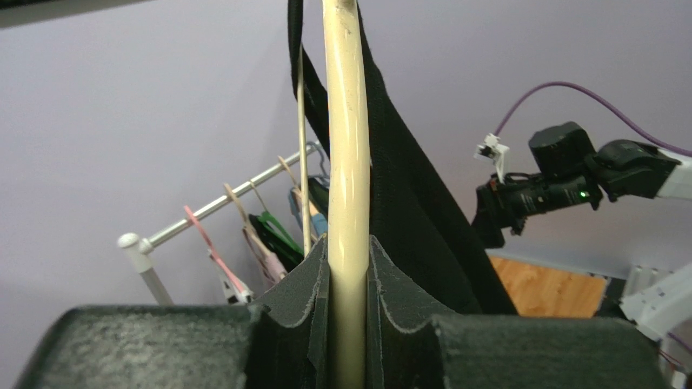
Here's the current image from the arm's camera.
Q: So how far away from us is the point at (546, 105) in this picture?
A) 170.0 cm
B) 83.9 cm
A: B
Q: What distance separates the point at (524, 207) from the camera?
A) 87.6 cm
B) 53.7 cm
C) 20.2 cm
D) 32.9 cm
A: B
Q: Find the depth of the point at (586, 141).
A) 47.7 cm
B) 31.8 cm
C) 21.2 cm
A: A
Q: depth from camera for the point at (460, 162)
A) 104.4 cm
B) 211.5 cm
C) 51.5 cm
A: A
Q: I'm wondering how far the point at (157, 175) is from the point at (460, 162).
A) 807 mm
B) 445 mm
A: A
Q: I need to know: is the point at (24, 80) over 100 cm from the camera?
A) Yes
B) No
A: B
